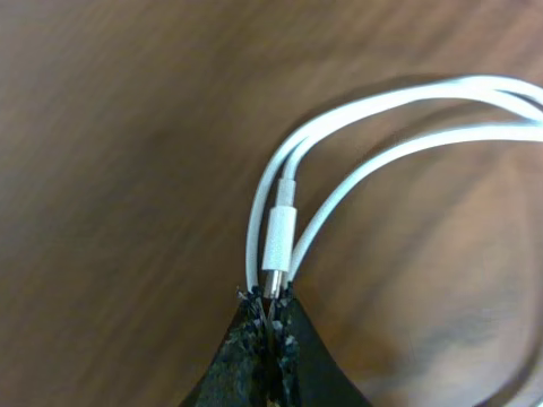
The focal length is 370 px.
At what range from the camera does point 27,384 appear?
0.351ft

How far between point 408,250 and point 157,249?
7.3cm

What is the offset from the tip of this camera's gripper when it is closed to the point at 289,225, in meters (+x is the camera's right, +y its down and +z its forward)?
(0.008, -0.028, 0.008)

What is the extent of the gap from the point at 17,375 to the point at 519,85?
170mm

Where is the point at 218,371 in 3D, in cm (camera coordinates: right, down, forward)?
(-0.9, 3.0, 6.5)

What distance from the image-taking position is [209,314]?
105 millimetres

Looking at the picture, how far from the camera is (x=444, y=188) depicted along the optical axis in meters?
0.105

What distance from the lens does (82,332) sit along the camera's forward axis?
10.7 cm

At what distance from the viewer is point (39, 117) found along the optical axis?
0.392ft

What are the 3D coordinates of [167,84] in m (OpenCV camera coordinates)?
(-0.033, -0.038, 0.116)

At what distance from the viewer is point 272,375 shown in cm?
6.3

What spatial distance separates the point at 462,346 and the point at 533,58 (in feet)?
0.277

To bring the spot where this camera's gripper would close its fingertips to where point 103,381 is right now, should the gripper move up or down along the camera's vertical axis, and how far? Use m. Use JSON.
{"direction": "down", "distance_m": 0.018}

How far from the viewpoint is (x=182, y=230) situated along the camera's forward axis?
10.9cm

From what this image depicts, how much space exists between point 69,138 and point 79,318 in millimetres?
57

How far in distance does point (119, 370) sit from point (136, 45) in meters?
0.102

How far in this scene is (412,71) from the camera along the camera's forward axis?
0.361 ft

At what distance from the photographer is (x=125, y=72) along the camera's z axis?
119mm

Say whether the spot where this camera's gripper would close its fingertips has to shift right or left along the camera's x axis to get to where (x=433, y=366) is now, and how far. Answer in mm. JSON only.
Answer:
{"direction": "right", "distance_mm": 46}

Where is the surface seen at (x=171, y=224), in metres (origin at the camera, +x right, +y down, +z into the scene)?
(-0.030, 0.006, 0.110)

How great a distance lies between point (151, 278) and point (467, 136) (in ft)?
0.330

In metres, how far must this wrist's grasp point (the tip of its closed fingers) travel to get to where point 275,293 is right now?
0.012
